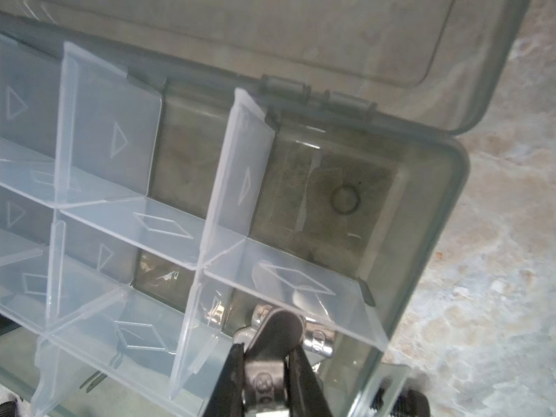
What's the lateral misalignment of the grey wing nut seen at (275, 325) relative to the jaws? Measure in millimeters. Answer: 4 mm to the right
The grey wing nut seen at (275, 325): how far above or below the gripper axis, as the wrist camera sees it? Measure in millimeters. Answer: 15 mm up
